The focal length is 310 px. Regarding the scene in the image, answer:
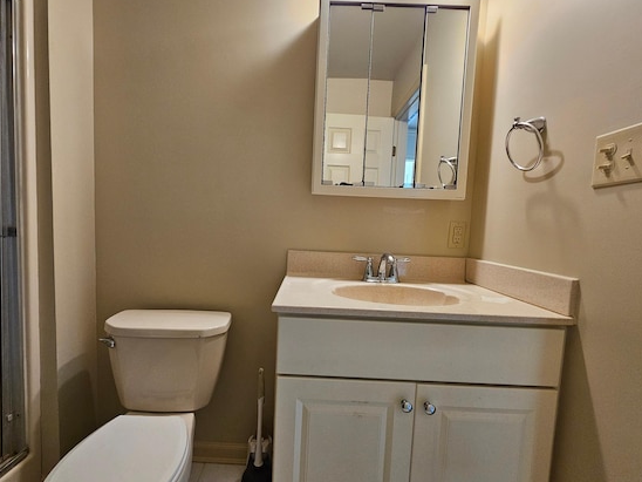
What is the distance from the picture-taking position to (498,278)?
1070mm

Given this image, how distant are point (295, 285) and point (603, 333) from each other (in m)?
0.78

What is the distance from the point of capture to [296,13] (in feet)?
3.93

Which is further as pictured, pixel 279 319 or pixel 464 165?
pixel 464 165

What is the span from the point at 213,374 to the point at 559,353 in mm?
1033

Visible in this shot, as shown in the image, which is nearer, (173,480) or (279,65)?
(173,480)

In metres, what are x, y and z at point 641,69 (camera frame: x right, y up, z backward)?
(0.63, 0.34, -0.67)

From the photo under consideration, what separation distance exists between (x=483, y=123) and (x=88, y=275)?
165cm

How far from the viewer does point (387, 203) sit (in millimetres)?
1270

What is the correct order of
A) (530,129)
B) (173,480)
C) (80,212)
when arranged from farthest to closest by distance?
(80,212), (530,129), (173,480)

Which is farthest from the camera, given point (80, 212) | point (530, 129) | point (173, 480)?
point (80, 212)

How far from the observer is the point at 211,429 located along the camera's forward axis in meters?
1.25

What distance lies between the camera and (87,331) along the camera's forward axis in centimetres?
116

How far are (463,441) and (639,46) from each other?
96 cm

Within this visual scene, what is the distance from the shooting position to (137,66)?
1.17 metres

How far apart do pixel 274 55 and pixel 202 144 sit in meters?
0.45

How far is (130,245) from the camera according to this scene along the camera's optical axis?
121cm

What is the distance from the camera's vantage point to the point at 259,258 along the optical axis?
1.24 meters

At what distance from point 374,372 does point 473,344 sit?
10.4 inches

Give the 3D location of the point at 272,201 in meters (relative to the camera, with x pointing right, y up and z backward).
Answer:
(-0.20, 0.16, -1.23)

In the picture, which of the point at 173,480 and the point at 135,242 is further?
the point at 135,242

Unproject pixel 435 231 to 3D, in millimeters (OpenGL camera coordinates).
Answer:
(458, 37, -1289)

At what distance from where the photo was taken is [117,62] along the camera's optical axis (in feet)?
3.82
